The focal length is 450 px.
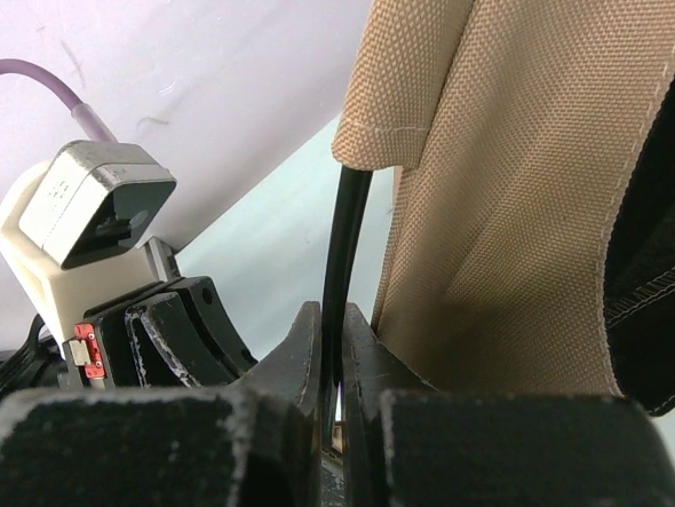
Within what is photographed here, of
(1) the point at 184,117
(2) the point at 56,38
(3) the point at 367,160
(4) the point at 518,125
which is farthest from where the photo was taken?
(1) the point at 184,117

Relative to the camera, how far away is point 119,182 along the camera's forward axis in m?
0.164

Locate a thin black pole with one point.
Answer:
[342, 236]

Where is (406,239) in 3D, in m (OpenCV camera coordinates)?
(0.020, -0.004, 0.131)

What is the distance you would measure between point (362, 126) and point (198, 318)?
0.121 metres

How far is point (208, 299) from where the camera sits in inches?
7.99

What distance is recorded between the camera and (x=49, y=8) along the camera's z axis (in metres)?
0.407

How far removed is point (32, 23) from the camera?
40.8 cm

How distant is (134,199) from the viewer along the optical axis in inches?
7.06

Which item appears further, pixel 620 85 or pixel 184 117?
pixel 184 117

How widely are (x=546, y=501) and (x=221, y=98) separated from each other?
560 mm

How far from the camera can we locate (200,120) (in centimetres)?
53.6

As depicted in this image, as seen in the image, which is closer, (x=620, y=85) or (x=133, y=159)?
(x=620, y=85)

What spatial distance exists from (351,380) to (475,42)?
3.33 inches

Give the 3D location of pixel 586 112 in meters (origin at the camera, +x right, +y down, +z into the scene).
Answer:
(0.067, -0.038, 0.121)

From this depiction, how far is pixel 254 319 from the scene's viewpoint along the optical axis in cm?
45.1

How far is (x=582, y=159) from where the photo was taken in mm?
123
